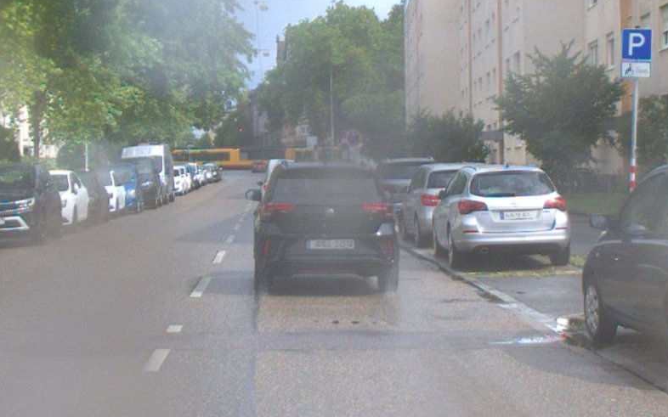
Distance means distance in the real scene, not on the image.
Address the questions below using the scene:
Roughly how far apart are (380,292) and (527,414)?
26.3 feet

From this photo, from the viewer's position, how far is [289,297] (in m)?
15.9

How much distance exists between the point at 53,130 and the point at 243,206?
4791cm

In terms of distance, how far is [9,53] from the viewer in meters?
45.5

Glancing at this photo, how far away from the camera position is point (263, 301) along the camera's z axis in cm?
1555

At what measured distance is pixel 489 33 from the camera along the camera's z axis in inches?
2882

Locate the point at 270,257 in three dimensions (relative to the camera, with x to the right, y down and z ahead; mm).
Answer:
(-737, 547, 15933)

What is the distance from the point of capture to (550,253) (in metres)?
20.6

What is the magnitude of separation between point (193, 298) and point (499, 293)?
3706mm

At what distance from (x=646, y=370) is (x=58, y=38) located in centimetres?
2940

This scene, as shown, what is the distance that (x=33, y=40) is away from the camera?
45.3 m

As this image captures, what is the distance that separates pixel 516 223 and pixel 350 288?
142 inches

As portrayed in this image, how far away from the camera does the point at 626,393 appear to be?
917 centimetres

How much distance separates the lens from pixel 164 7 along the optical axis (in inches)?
1277

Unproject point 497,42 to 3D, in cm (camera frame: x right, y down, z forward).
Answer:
(840, -810, 7011)

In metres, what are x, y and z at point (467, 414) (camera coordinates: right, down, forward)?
(0.82, 1.20, 8.49)

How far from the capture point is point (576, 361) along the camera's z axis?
10.5 meters
